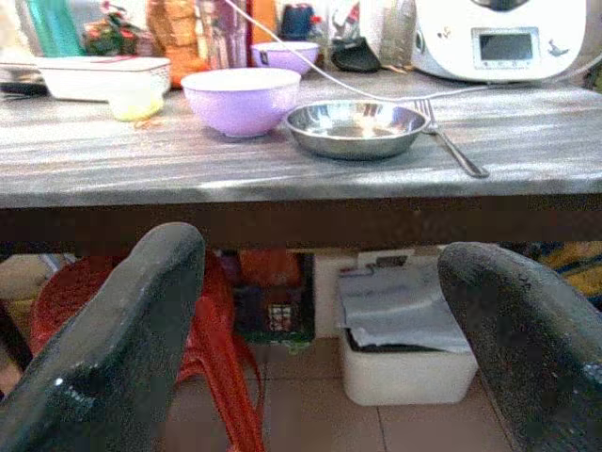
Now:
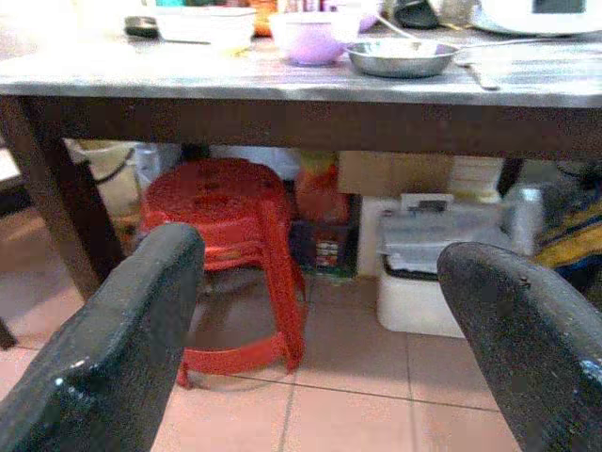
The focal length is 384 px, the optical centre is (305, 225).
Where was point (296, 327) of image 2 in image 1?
[253, 430]
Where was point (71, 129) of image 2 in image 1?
out of view
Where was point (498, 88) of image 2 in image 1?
[486, 174]
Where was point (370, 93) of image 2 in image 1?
[326, 189]
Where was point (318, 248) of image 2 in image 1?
[269, 313]
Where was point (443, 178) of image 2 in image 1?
hidden
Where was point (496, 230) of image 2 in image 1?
hidden
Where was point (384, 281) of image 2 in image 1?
[349, 356]
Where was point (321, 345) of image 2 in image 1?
[284, 437]
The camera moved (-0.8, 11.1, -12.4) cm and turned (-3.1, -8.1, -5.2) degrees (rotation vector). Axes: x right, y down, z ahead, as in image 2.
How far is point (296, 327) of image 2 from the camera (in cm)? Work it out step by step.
In image 1: (253, 430)
Lens distortion: small
With the camera's turn undone = (253, 430) rotated by (3.1, 8.1, 5.2) degrees = (291, 399)
Shift in y = 399 - 327 = 72 px
Pixels from centre = 399 - 225 = 174 px
Depth = (focal length * move down - pixels from centre * move ahead) / shift = (384 * 11.1 - 174 * (-12.4)) / 72 = (4262.4 - (-2157.6)) / 72 = 6420 / 72 = 89.2 cm
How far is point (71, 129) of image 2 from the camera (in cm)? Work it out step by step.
In image 1: out of view, so can't triangulate
Depth by eye: about 58.6 cm
